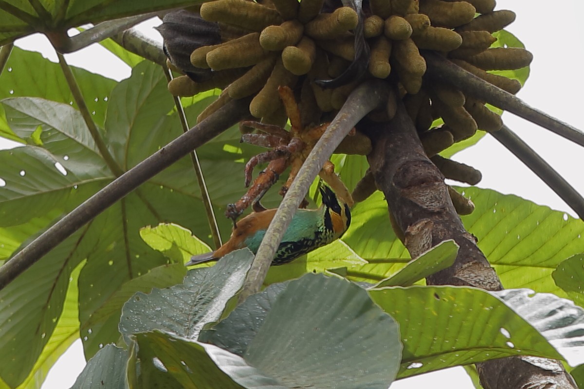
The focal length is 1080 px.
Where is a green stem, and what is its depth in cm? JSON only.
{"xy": [309, 173], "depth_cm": 77.3}
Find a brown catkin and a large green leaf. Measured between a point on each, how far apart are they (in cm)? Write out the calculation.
Brown catkin: at (490, 77), depth: about 94.8 cm
Large green leaf: at (456, 328), depth: about 69.0 cm
Gap across the image: about 20.1 cm
Depth gap = 94.8 - 69.0 = 25.8 cm
Straight-line distance = sqrt(gap across the image^2 + depth gap^2) = sqrt(20.1^2 + 25.8^2) = 32.7 cm
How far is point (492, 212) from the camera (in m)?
1.20
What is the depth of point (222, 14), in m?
0.88
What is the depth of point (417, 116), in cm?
96.9
